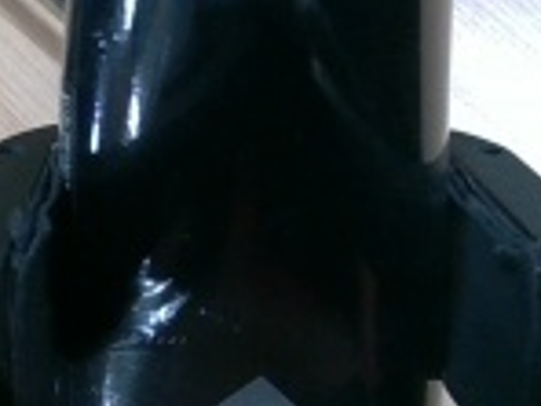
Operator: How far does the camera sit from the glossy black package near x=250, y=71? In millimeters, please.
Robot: It's 75mm away.
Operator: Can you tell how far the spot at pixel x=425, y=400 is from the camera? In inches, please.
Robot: Maybe 3.4in.
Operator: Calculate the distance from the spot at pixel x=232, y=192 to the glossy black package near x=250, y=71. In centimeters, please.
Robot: 1.2cm
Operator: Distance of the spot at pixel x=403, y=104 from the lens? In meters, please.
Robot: 0.079m or so.
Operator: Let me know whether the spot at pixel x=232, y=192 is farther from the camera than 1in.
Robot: Yep
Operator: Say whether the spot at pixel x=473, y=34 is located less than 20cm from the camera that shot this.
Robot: Nope
